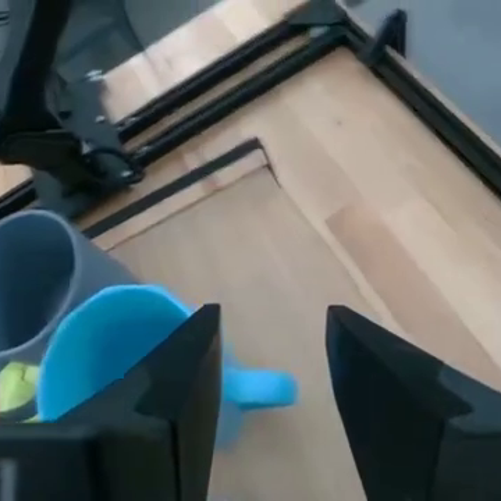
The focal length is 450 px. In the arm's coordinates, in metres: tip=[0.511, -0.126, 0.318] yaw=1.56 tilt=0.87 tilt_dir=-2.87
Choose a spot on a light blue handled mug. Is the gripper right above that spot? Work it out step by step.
Light blue handled mug: at (113, 329)
Where the gripper would land: (363, 432)
Offset right in the picture ≈ -0.110 m
Offset up in the picture ≈ 0.038 m
Picture right, in the arm's axes = (cos(yaw), sin(yaw)) = (cos(1.56), sin(1.56)) = (0.011, 1.000)
Picture up, in the arm's axes = (-sin(yaw), cos(yaw)) = (-1.000, 0.011)
Move = offset right × picture right + offset up × picture up = -0.110 × (0.011, 1.000) + 0.038 × (-1.000, 0.011) = (-0.039, -0.110) m
New position = tip + move = (0.511, -0.126) + (-0.039, -0.110) = (0.472, -0.236) m
Length of the move = √((-0.039)² + (-0.110)²) = 0.117 m
Lined up (within 0.02 m)? 0.117 ≥ 0.02, so no
